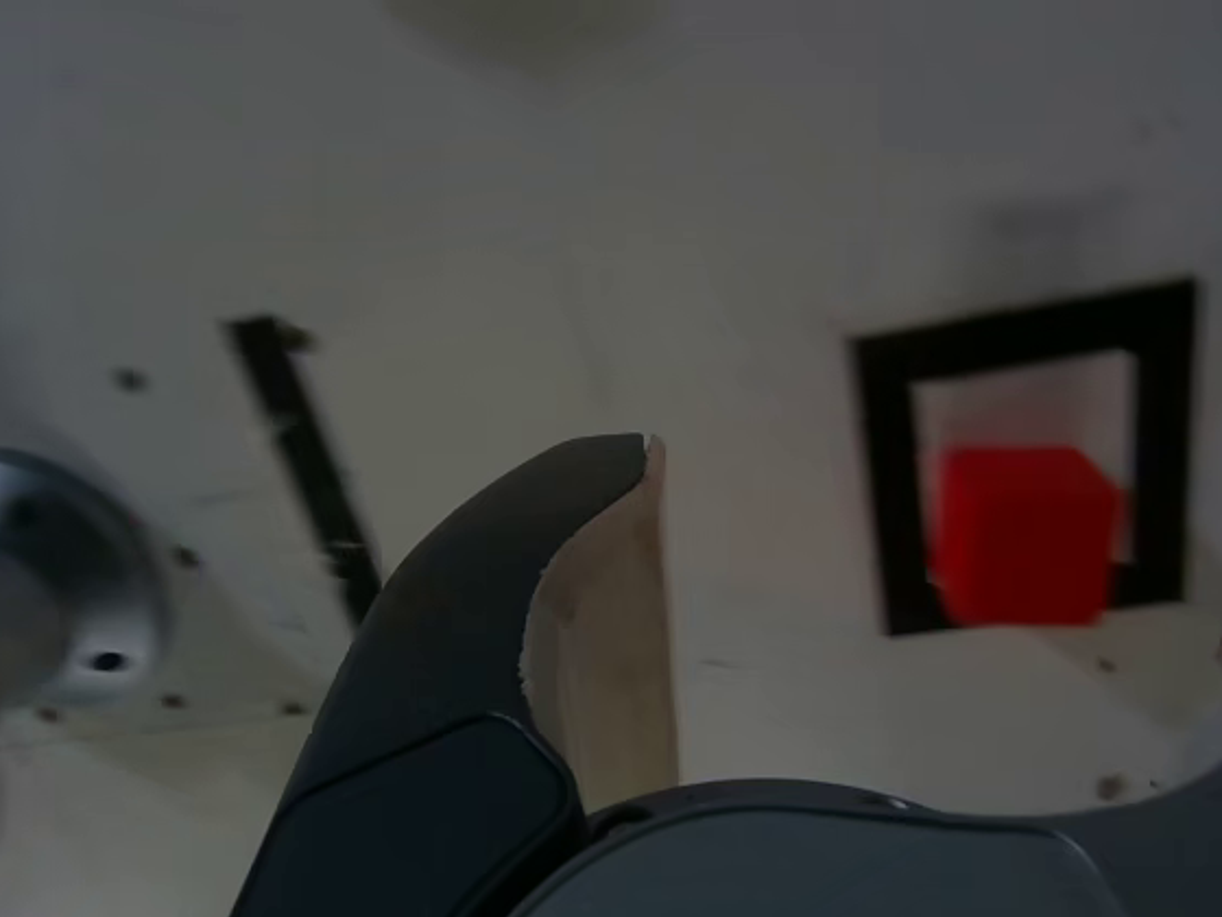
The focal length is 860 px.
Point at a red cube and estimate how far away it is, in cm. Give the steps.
Pixel: (1026, 514)
Edge pixels: (1028, 448), (1028, 623)
Apparent size = 623 - 448 = 175 px
True size ≈ 5.2 cm
Distance = focal length × true size / apparent size = 860 × 5.2 / 175 = 25.6 cm
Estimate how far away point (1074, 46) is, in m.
0.214
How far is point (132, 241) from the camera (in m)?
0.262
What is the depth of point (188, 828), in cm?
37.3
